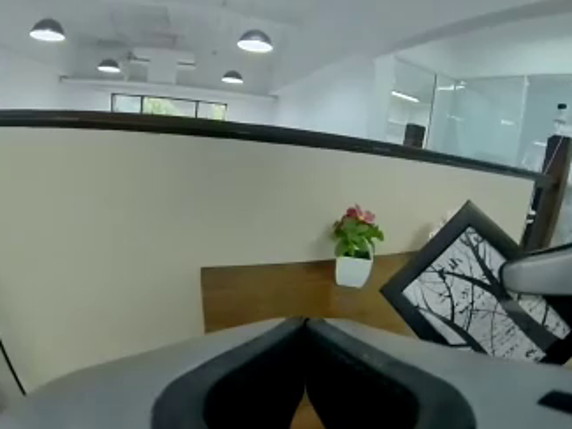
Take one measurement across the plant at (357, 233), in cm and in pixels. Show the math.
Physical span ≈ 9.5 cm
Opposite edges: (355, 256), (361, 207)
Apparent span = sqrt((361 - 355)^2 + (256 - 207)^2) = 49 px
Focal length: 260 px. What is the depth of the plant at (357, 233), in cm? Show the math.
Depth = focal length * physical span / apparent span = 260 * 9.5 / 49 = 50.4 cm
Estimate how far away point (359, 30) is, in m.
3.17
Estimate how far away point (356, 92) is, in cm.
360.5
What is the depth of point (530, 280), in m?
0.15
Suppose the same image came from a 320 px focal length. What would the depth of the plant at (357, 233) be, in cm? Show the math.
Depth = focal length * physical span / apparent span = 320 * 9.5 / 49 = 62.0 cm
